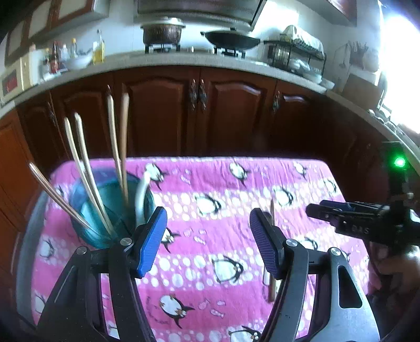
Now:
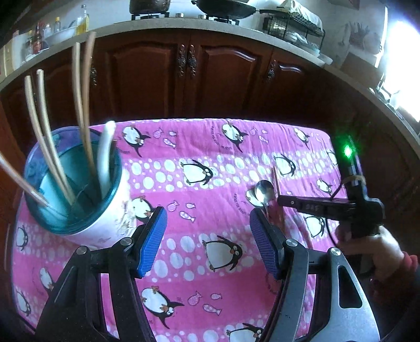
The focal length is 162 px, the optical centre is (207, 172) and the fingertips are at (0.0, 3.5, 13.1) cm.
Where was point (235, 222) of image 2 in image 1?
[238, 245]
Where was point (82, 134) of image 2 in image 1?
[118, 173]
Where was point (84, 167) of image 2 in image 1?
[119, 200]
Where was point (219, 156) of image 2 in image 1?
[227, 191]
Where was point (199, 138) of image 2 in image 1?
[210, 176]
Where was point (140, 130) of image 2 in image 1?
[160, 168]
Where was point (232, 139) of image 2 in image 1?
[238, 176]
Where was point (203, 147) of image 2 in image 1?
[213, 184]
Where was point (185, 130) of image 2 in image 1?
[198, 169]
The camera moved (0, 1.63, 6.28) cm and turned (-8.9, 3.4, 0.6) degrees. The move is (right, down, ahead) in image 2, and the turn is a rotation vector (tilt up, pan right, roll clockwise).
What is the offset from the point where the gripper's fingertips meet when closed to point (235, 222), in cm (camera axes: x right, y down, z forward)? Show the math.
Match in image 1: (238, 245)
Lens distortion: small
With the camera's turn undone = (238, 245) rotated by (8.9, -3.4, -0.6) degrees = (227, 216)
Disparity in x = 227 - 235 = -8 px, too small to triangulate
Estimated depth ≈ 23.9 cm
Right of the camera ≈ 4.3 cm
Down from the camera ≈ 7.7 cm
From the fingertips = (right, down, depth) - fingertips = (4.3, 7.7, 23.9) - (0.0, 3.5, 13.1) = (4.3, 4.2, 10.8) cm
Is that point where the fingertips would close? no
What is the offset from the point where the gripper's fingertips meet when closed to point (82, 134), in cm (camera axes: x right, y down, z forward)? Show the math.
Match in image 1: (118, 173)
Lens distortion: too large to triangulate
Estimated depth ≈ 13.4 cm
Right of the camera ≈ -13.7 cm
Down from the camera ≈ -4.1 cm
From the fingertips = (right, down, depth) - fingertips = (-13.7, -4.1, 13.4) - (0.0, 3.5, 13.1) = (-13.7, -7.6, 0.3) cm
Is that point where the fingertips would close? no
